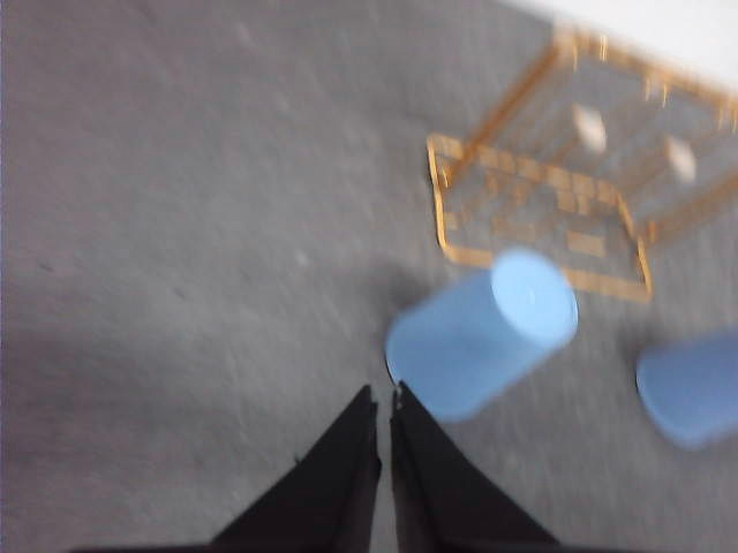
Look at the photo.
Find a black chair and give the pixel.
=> can't see any black chair
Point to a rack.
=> (554, 196)
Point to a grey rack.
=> not found
